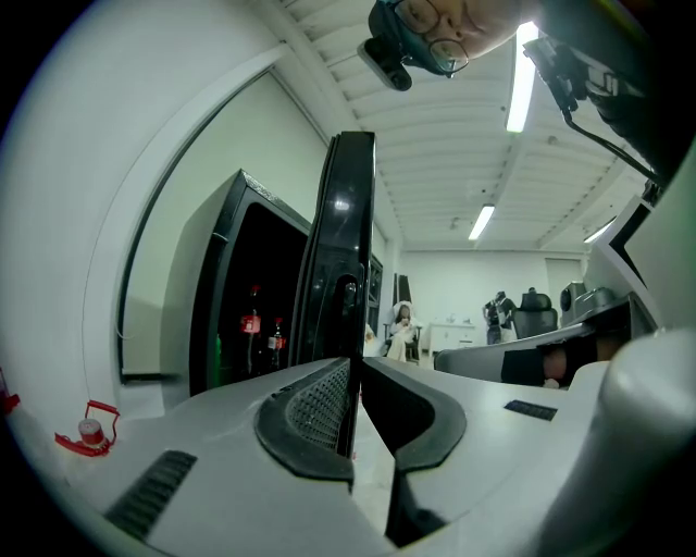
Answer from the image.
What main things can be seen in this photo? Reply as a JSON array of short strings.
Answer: ["gripper jaws", "open black door", "dark cabinet", "bottles with red labels", "person wearing glasses and a cap", "seated person in the background", "office chair", "ceiling lights"]
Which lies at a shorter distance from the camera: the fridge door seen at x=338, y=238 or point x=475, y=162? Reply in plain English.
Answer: That would be the fridge door seen at x=338, y=238.
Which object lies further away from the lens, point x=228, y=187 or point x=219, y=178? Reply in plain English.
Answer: Point x=219, y=178 is the more distant one.
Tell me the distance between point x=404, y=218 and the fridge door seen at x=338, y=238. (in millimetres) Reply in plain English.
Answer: Around 3776 mm.
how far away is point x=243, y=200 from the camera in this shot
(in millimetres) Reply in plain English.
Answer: That's 204 mm.
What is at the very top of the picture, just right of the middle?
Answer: It is the face of a person wearing glasses and a dark cap, seen upside down or at a steep tilt.
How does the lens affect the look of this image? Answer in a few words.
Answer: Strong fisheye distortion with dark corners.
